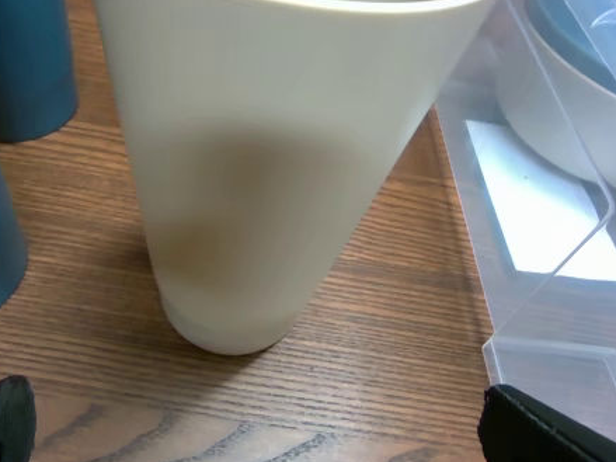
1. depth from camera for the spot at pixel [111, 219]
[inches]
About 9.1 in from the camera.
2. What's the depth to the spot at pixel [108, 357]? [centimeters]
I'd estimate 19.0 cm.
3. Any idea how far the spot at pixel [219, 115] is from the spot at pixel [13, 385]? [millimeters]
About 65 mm.
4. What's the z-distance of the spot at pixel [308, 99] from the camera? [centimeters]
The spot at pixel [308, 99] sits about 8.1 cm away.
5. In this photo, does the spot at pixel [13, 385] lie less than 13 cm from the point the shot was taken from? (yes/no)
Yes
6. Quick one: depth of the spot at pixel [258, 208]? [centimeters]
10.7 cm, roughly.
